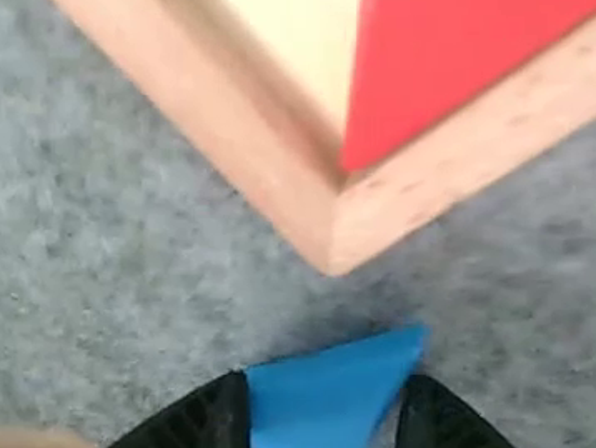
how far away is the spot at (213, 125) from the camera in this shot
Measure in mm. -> approximately 92 mm
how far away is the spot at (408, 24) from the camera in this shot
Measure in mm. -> approximately 83 mm
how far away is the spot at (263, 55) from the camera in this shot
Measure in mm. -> approximately 93 mm
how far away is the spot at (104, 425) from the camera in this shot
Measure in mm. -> approximately 136 mm
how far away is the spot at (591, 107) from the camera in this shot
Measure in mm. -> approximately 86 mm
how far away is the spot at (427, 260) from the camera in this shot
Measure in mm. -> approximately 109 mm
